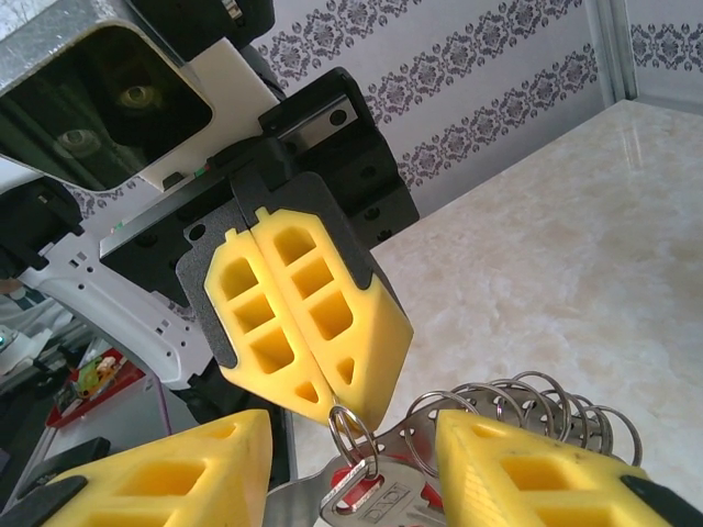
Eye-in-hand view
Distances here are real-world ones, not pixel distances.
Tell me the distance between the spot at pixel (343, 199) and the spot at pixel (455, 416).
roughly 3.9in

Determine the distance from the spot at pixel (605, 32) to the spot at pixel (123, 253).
roughly 33.7in

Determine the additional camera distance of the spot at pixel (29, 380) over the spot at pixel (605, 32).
roughly 18.6in

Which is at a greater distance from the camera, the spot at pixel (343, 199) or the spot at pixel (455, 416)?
the spot at pixel (343, 199)

